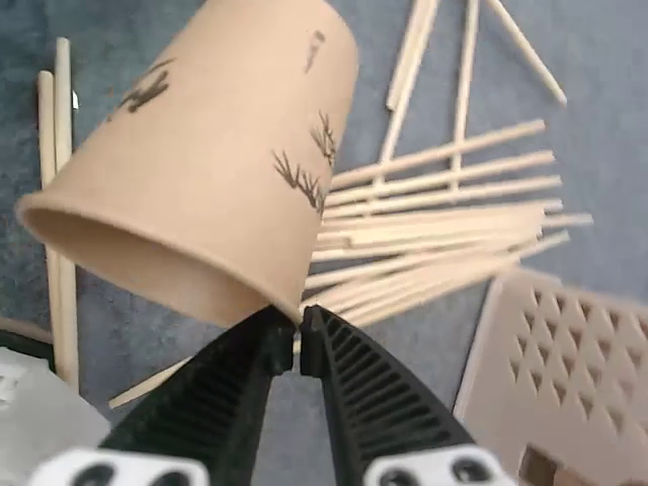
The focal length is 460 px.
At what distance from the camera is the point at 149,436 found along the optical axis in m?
0.08

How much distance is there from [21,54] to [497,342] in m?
0.28

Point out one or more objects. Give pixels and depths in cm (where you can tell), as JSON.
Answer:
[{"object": "paper cup", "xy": [204, 152]}, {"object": "basket", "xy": [567, 366], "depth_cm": 24.2}]

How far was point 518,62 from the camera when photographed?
27.9 cm

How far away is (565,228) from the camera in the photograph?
1.056 feet

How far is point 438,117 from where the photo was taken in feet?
0.86

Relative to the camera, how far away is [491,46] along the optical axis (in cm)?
26.8

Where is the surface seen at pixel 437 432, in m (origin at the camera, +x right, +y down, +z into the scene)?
(0.019, 0.035, 0.085)

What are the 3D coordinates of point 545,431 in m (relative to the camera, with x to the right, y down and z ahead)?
(0.110, 0.098, 0.238)

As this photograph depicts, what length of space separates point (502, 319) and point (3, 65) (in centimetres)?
28.4

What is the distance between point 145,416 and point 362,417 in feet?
0.14

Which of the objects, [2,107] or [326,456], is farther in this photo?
[326,456]

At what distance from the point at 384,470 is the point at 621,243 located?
351mm

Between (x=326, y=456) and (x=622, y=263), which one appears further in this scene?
(x=622, y=263)

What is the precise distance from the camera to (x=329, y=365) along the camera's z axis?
10.6 cm

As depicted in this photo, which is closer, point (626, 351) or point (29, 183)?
point (29, 183)

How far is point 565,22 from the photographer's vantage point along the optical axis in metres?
0.29

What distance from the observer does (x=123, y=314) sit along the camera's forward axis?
20.7cm
